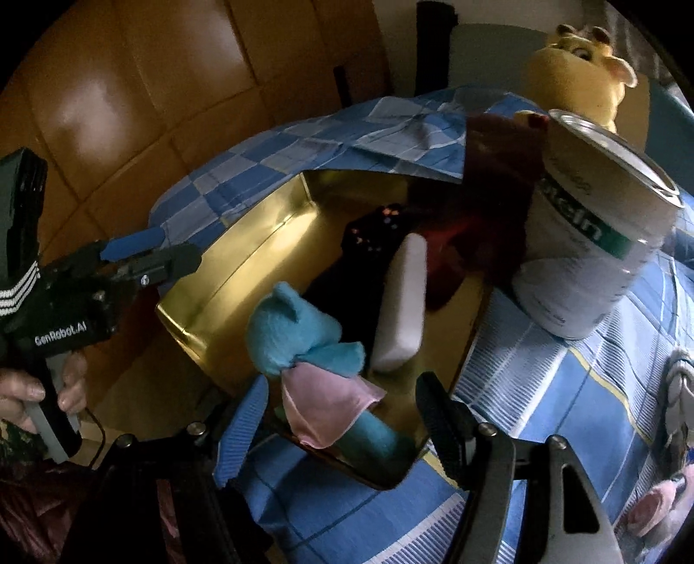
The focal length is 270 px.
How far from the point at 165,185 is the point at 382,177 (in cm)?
84.0

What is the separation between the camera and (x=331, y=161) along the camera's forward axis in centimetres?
45.0

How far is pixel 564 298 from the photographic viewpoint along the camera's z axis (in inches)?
6.04

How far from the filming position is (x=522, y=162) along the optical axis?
0.184 m

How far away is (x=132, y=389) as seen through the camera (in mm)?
964

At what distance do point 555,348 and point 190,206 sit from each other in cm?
67.4

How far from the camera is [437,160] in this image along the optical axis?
1.245 feet

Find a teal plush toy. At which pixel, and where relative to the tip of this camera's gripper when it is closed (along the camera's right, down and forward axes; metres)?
[295, 330], offset (-0.030, -0.019, 0.036)

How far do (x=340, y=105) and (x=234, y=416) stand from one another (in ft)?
4.365

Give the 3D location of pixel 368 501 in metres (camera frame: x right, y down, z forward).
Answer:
(0.018, 0.133, 0.142)

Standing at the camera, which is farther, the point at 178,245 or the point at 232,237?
the point at 232,237

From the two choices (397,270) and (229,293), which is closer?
(397,270)

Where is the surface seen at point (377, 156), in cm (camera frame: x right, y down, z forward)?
(6.3, -25.8, 41.9)

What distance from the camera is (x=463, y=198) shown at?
0.250 metres

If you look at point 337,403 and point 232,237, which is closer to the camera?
point 337,403

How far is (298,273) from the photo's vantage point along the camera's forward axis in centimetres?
28.9

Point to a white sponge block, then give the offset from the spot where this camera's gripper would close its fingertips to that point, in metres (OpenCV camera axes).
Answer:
[401,304], offset (0.037, -0.036, 0.035)

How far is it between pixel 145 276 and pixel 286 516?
0.183m

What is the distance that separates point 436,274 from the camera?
0.211 metres

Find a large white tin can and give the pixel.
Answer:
(594,243)
